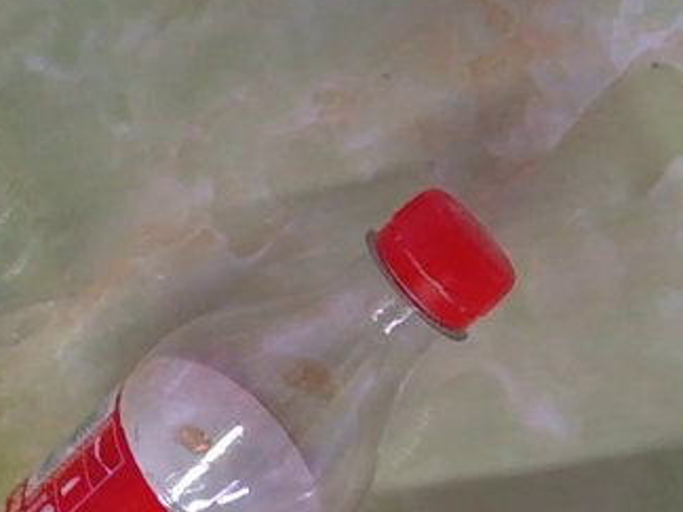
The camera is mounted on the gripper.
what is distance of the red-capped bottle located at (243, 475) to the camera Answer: 19 cm.
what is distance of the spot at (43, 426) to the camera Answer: 26 cm.
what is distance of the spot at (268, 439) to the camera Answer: 19 cm.
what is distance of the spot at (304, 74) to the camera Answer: 22 cm.
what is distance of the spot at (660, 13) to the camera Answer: 19 cm.
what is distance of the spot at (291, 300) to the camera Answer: 23 cm.
